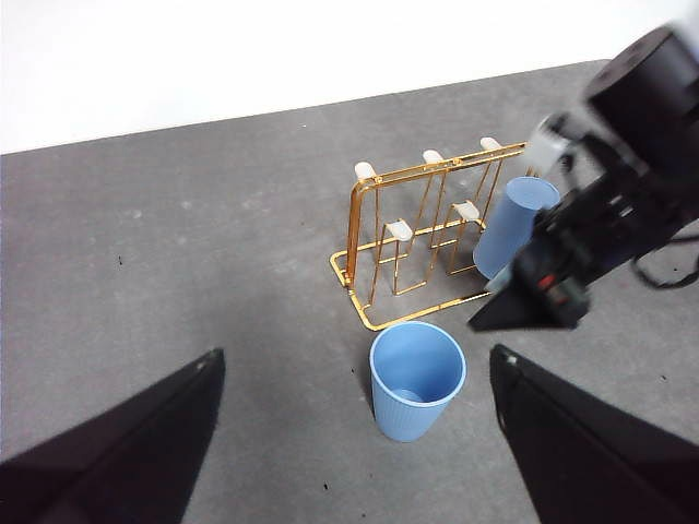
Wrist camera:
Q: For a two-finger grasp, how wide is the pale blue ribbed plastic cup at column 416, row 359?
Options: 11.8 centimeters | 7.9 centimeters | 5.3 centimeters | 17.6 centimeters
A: 7.9 centimeters
